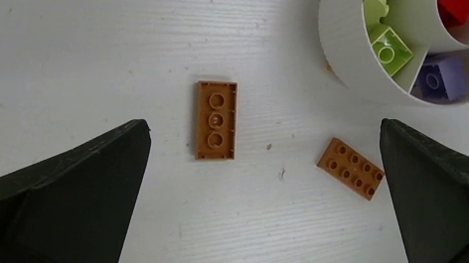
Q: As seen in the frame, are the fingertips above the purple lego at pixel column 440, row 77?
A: No.
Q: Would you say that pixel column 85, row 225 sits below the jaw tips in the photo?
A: Yes.
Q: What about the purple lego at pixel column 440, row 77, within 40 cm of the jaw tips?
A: Yes.
